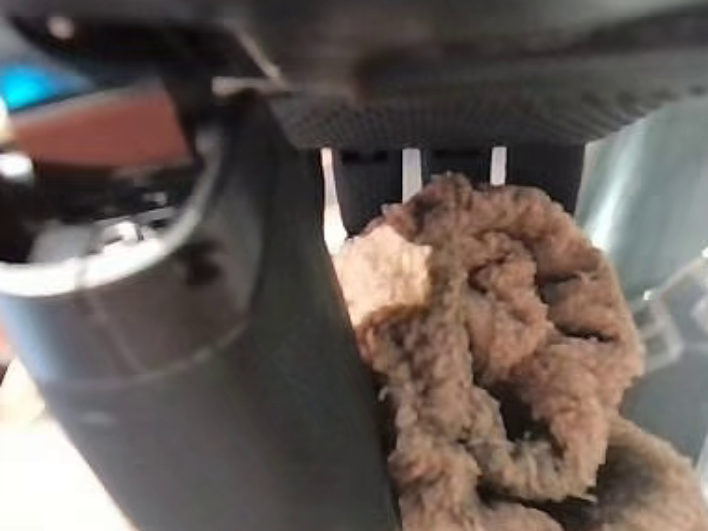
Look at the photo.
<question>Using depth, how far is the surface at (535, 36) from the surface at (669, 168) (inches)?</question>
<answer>~5.5 inches.</answer>
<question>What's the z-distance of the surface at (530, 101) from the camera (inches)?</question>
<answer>~2.5 inches.</answer>
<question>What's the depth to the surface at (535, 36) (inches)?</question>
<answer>~1.9 inches.</answer>
